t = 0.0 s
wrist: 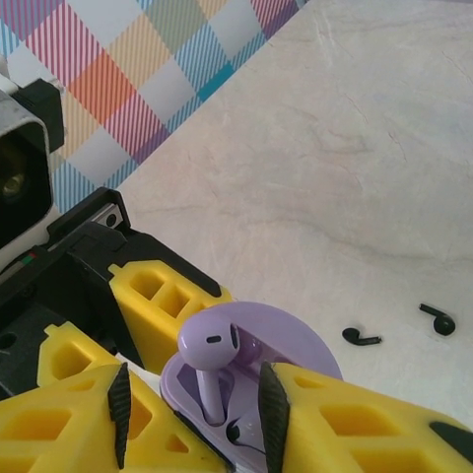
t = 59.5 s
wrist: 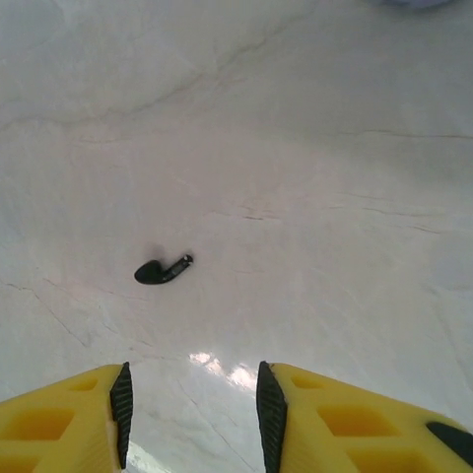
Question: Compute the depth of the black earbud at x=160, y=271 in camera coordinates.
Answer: 212 mm.

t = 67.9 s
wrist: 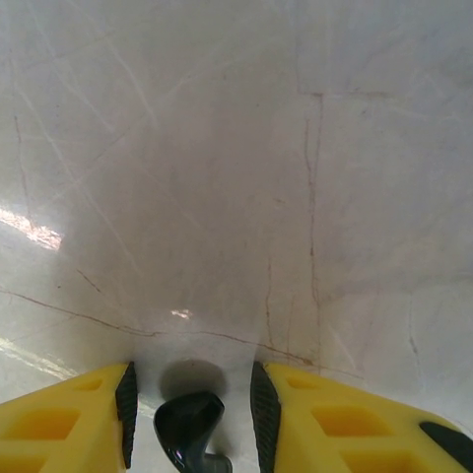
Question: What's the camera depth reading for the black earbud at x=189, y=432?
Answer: 86 mm.

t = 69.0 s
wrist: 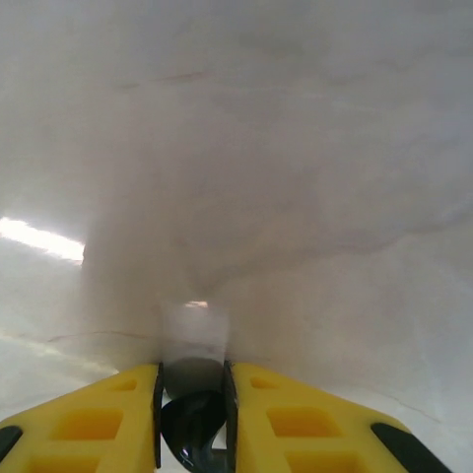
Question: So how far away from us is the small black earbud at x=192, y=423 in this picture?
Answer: 88 mm.

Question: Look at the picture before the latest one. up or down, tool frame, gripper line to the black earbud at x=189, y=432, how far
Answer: Down: 5 mm.

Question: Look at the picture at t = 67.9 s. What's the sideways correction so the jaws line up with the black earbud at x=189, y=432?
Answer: Left: 1 mm.

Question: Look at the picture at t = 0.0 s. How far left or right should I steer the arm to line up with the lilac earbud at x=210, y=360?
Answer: Right: 4 mm.

